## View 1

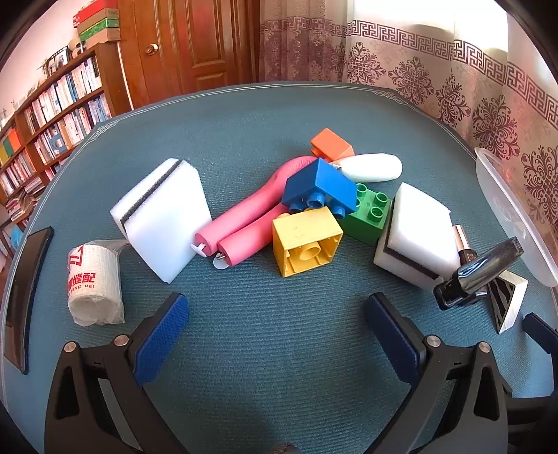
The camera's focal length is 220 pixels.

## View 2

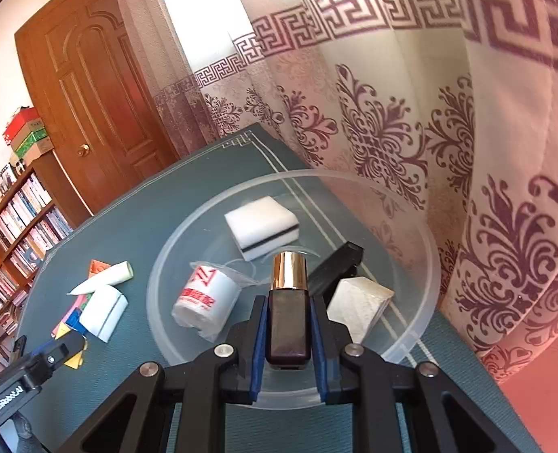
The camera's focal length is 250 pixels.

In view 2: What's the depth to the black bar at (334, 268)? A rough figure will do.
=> Approx. 167 millimetres.
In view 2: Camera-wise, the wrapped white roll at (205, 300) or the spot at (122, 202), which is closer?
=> The wrapped white roll at (205, 300).
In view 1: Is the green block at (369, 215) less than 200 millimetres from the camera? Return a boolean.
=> True
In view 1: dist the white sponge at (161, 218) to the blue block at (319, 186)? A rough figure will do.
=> Approx. 77 millimetres.
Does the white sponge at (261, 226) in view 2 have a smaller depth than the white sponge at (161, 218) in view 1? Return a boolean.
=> False
